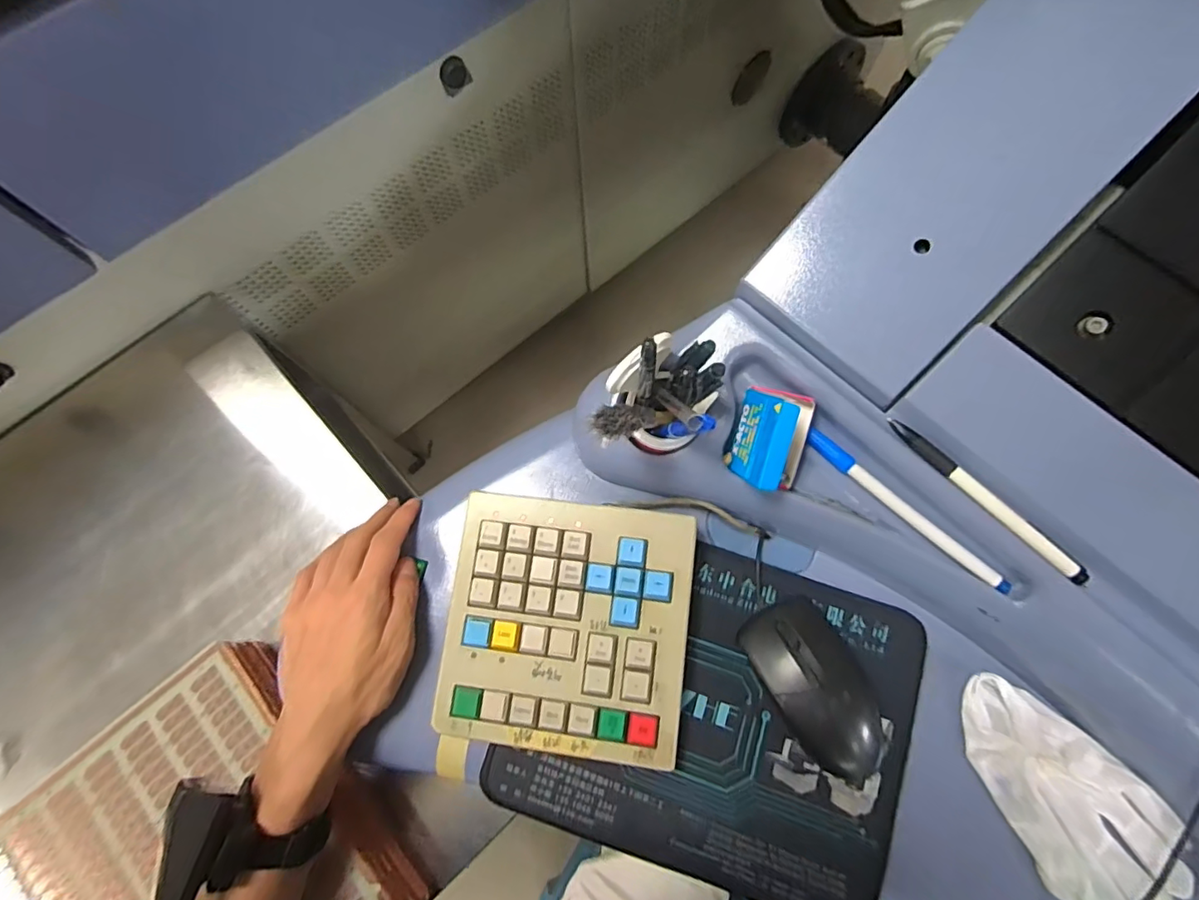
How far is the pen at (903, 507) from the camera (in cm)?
35.4
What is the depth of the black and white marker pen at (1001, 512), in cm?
33.6
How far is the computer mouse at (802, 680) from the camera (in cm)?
35.6
